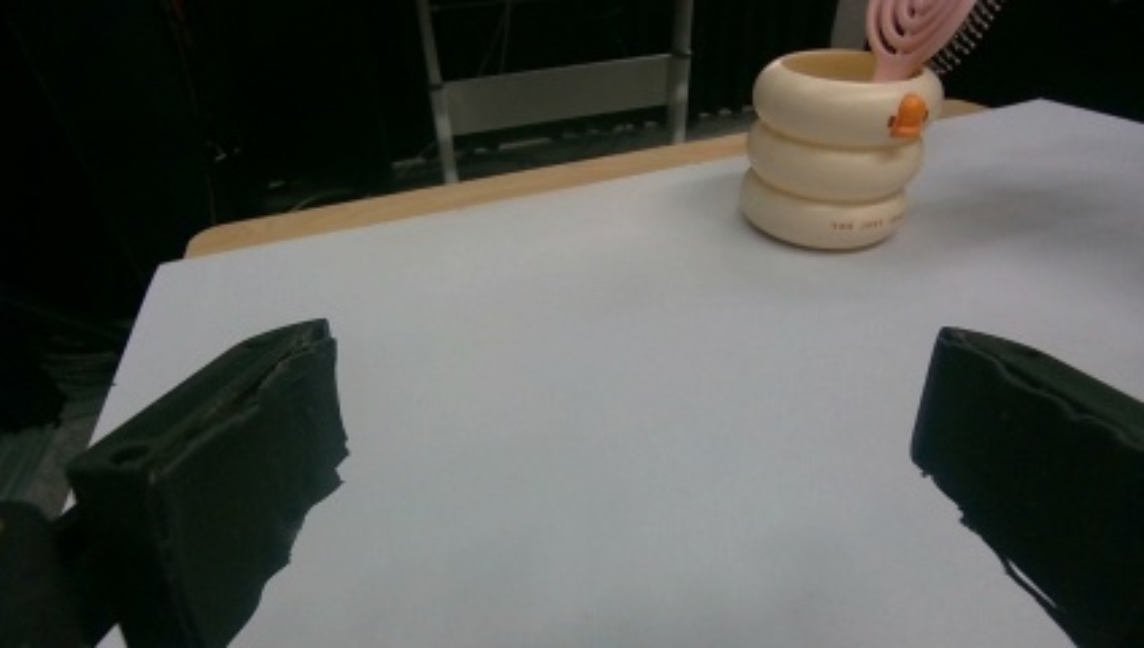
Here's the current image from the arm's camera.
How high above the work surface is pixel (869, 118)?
3.3 inches
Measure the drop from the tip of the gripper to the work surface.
4.3 inches
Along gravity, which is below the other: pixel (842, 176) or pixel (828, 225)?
pixel (828, 225)
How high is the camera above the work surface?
7.1 inches
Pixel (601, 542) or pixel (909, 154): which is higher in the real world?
pixel (909, 154)
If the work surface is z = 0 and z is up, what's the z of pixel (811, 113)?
3.2 inches
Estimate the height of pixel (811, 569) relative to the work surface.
0.0 inches
